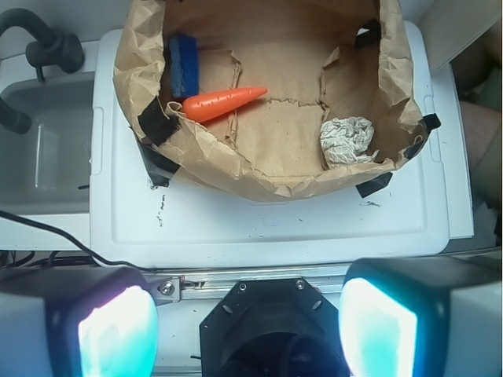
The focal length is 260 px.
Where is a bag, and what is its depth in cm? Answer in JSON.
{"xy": [236, 168], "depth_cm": 16.9}
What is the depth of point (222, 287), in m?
0.288
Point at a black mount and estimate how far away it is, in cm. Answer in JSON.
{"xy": [274, 330], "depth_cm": 20.5}
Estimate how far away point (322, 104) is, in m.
0.298
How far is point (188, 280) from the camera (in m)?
0.287
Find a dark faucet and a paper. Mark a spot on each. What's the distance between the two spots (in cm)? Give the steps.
Dark faucet: pixel (48, 46), depth ≈ 29.3 cm
Paper: pixel (346, 141), depth ≈ 25.2 cm
Difference in the image plane ≈ 36.4 cm
Depth difference = 29.3 - 25.2 = 4.1 cm
Straight-line distance = sqrt(difference in the image plane^2 + depth difference^2) = sqrt(36.4^2 + 4.1^2) = 36.6 cm
